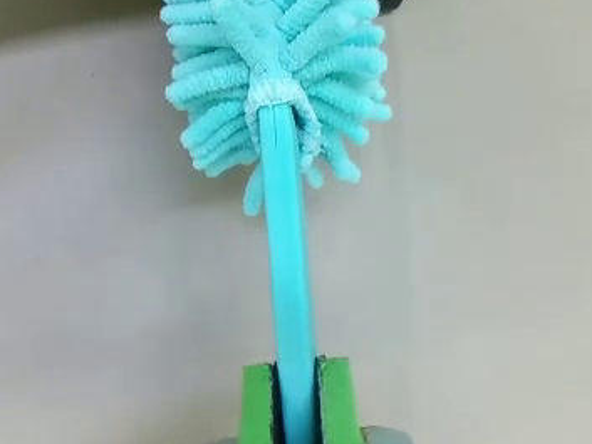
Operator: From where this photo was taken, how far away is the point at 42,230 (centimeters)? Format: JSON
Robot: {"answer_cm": 26.5}
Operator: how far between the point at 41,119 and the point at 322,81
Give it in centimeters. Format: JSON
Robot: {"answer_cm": 16.6}
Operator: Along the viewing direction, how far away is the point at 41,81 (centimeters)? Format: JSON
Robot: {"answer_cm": 27.6}
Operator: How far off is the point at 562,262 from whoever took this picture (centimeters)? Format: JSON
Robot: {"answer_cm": 31.4}
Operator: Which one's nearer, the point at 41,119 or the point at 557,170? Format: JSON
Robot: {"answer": "point at 41,119"}
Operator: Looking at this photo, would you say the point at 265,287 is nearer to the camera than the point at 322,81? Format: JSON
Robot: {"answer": false}
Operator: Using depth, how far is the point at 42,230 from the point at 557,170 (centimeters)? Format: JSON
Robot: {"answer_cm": 27.3}
